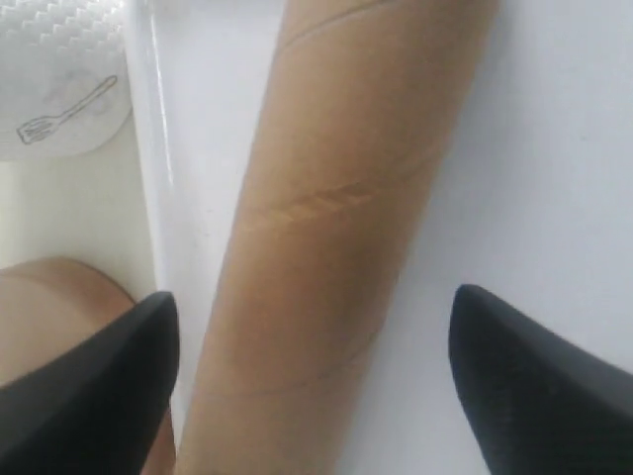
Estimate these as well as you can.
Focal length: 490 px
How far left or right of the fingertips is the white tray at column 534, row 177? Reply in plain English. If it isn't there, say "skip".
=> Looks like 6.1 cm right.
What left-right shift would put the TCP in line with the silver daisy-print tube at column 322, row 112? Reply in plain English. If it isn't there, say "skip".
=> skip
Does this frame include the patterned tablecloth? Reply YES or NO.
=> NO
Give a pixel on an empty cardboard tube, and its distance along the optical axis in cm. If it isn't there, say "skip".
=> column 335, row 228, 11.2 cm
